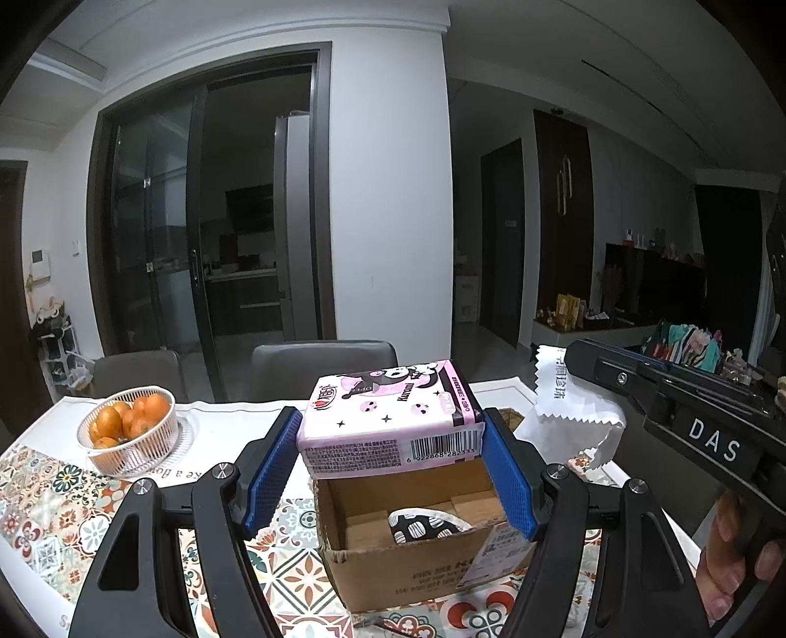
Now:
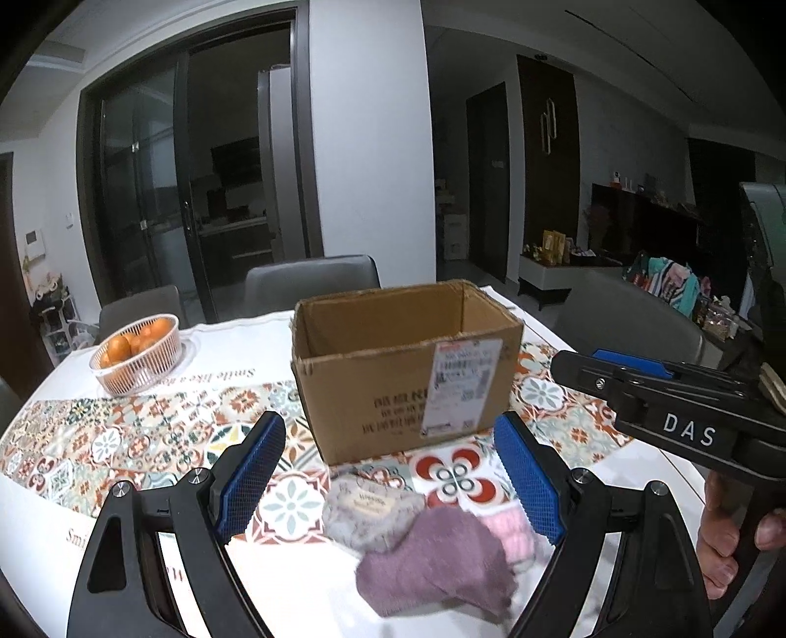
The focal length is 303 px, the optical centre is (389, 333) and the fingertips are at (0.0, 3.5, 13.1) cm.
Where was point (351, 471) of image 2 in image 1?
[377, 621]
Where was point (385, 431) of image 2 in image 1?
[420, 590]
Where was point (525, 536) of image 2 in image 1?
out of view
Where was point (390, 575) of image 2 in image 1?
out of view
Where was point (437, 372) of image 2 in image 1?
[488, 545]
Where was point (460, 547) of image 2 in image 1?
out of view
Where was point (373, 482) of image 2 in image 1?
[401, 634]
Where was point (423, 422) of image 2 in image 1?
[462, 579]
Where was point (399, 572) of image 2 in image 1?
out of view
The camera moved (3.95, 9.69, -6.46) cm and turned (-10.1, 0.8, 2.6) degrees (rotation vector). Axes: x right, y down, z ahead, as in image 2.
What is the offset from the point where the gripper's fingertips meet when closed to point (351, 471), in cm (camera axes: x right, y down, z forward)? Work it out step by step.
Same point in image 1: (377, 621)
Lens distortion: too large to triangulate
Depth ≈ 31.3 cm
Right of the camera ≈ -4.2 cm
Down from the camera ≈ 15.4 cm
From the fingertips = (right, down, depth) - fingertips = (-4.2, 15.4, 31.3) - (0.0, 3.5, 13.1) = (-4.2, 11.9, 18.2) cm
Between the fingers? no
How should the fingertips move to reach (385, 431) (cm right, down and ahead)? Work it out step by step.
Same point in image 1: (420, 590)
Lens distortion: too large to triangulate
Depth ≈ 31.5 cm
Right of the camera ≈ -0.4 cm
Down from the camera ≈ 10.5 cm
From the fingertips = (right, down, depth) - fingertips = (-0.4, 10.5, 31.5) - (0.0, 3.5, 13.1) = (-0.4, 7.0, 18.4) cm
Between the fingers? no
